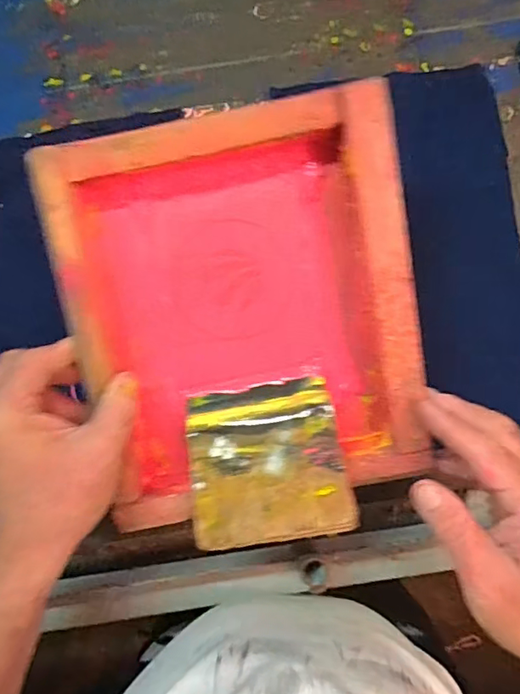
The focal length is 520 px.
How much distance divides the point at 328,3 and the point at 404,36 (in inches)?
3.23

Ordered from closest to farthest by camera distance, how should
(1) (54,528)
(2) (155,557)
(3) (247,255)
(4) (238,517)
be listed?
1. (1) (54,528)
2. (4) (238,517)
3. (3) (247,255)
4. (2) (155,557)

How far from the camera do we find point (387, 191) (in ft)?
1.08

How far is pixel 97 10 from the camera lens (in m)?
0.52

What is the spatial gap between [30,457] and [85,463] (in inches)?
1.22

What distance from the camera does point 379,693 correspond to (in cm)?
31.5

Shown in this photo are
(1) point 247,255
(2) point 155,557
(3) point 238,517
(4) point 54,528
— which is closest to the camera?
(4) point 54,528

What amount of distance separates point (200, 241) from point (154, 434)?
5.83 inches

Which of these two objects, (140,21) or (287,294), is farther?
(140,21)

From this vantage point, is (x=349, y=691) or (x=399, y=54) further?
(x=399, y=54)

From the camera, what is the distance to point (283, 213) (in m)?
0.38

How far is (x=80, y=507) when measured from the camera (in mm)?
315

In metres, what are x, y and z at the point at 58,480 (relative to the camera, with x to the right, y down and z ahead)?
(-0.118, 0.078, 0.306)

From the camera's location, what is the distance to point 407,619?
0.59m

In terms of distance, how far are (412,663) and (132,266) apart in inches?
13.24

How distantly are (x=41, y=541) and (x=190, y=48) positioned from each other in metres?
0.46

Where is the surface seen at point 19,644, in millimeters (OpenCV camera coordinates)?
(-142, 175, 308)

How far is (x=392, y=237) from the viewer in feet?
1.09

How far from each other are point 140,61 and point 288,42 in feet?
0.48

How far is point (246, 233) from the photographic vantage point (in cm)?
38.0

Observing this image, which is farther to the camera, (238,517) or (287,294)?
(287,294)

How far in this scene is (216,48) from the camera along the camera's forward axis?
1.683ft

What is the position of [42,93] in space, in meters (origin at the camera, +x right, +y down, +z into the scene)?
(-0.212, -0.247, 0.509)
